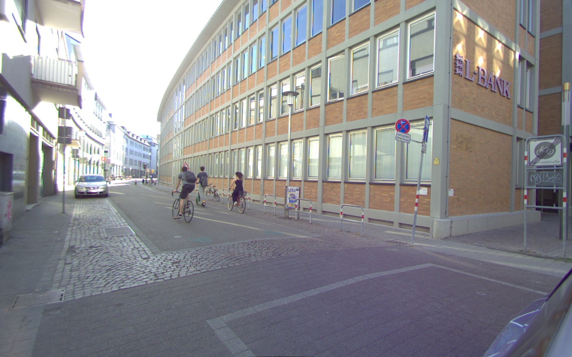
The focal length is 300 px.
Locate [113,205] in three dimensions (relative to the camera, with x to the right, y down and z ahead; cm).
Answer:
(-785, 136, 1373)

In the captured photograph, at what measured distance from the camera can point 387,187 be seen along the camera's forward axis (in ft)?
33.2

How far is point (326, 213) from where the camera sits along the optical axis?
12.5 meters

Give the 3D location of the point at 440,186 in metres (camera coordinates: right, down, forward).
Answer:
(4.58, 0.30, 8.56)

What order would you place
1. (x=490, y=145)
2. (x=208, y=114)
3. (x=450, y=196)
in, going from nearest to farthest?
(x=450, y=196), (x=490, y=145), (x=208, y=114)

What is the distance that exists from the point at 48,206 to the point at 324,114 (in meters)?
12.4

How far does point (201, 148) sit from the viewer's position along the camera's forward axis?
2779cm

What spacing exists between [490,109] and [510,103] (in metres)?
1.83

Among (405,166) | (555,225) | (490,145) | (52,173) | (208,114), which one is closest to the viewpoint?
(405,166)

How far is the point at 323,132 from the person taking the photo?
1275cm

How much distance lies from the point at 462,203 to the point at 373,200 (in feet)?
8.94

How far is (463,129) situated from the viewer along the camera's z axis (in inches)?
365

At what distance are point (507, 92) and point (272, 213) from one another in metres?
10.1

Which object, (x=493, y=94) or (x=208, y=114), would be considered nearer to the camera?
(x=493, y=94)

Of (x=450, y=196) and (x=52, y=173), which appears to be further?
(x=52, y=173)

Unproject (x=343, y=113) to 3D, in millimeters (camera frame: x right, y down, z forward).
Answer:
(2461, -2415, 11958)

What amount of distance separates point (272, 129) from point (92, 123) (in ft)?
174

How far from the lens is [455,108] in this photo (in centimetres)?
891

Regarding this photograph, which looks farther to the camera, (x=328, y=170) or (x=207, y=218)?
(x=328, y=170)

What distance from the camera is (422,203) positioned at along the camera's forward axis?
909 cm

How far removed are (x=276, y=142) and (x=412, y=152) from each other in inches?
314

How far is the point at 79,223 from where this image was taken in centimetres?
891

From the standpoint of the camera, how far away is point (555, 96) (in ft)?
54.2
